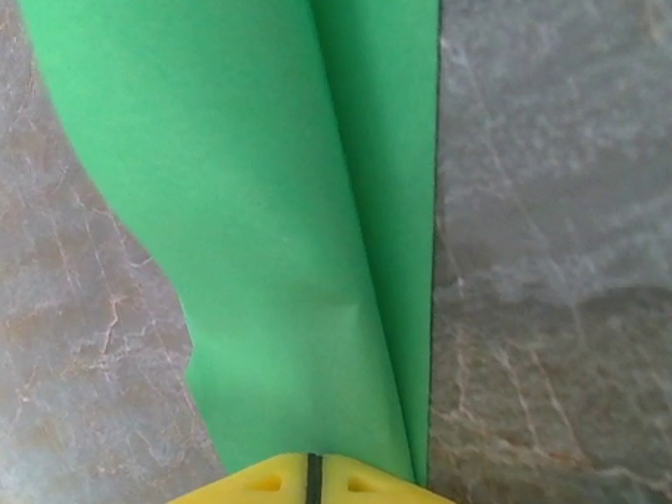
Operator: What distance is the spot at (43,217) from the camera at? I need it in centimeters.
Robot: 15.8 cm or so.
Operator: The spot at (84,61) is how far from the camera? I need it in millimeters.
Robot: The depth is 102 mm.
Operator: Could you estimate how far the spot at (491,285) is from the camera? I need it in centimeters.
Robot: The spot at (491,285) sits about 6.7 cm away.
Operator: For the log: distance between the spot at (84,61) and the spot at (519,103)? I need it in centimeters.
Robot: Looks like 7.8 cm.
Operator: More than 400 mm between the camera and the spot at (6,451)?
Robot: No
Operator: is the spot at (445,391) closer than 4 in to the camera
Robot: Yes
